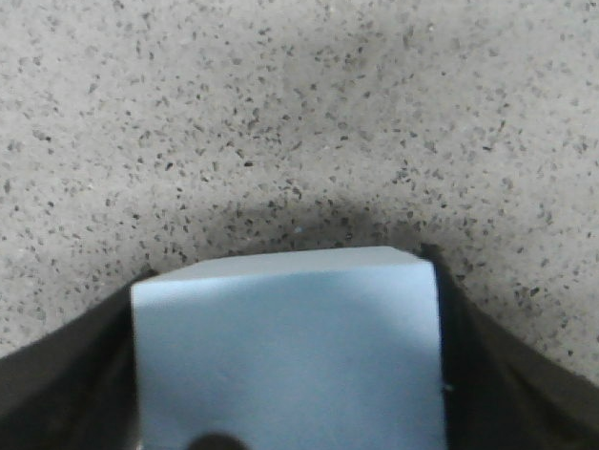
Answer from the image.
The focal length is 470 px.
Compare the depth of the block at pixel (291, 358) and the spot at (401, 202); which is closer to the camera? block at pixel (291, 358)
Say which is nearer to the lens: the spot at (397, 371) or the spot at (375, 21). spot at (397, 371)
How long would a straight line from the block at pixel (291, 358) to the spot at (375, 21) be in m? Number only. 0.111
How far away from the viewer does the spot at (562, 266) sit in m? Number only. 0.147
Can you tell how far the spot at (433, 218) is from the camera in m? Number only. 0.148
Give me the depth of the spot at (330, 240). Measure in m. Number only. 0.149
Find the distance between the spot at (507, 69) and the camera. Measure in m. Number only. 0.147
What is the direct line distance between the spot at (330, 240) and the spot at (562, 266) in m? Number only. 0.072
